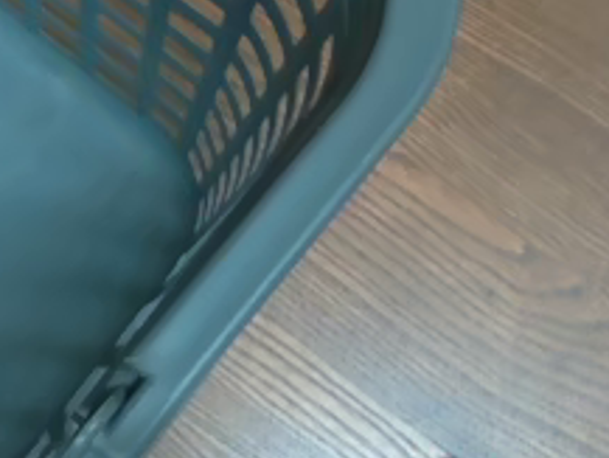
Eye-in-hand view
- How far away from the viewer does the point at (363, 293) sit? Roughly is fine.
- Approx. 499 millimeters.
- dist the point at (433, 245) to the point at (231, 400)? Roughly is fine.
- Approx. 141 millimeters.
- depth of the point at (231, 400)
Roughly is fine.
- Approx. 472 millimeters.
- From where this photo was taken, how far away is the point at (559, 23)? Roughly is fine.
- Approx. 560 millimeters.
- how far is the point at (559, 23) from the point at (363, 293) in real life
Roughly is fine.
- Approx. 208 millimeters.
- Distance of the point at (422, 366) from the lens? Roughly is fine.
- Approx. 495 millimeters.
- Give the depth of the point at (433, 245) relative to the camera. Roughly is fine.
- Approx. 512 millimeters.
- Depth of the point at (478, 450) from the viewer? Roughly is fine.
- Approx. 490 millimeters.
